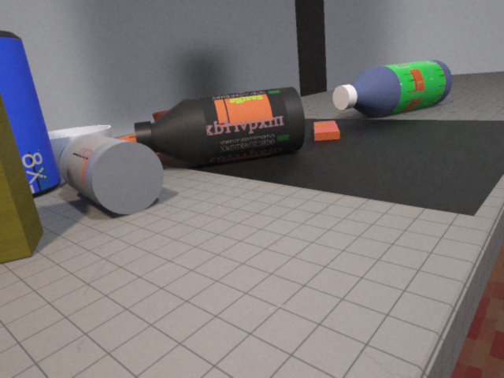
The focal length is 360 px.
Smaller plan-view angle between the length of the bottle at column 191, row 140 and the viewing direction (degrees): 79°
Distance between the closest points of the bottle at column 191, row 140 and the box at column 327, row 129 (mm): 30 mm
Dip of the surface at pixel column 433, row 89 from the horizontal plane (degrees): 80°
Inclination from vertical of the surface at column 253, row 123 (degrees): 11°
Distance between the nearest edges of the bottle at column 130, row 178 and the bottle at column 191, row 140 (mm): 19 mm
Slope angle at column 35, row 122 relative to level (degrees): 90°
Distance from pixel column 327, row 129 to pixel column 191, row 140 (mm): 158 mm
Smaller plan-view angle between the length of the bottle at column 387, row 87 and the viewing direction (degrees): 62°
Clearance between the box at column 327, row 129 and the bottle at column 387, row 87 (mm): 31 mm
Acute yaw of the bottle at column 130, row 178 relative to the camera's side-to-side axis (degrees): 49°
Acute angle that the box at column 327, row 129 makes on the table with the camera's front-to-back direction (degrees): 10°
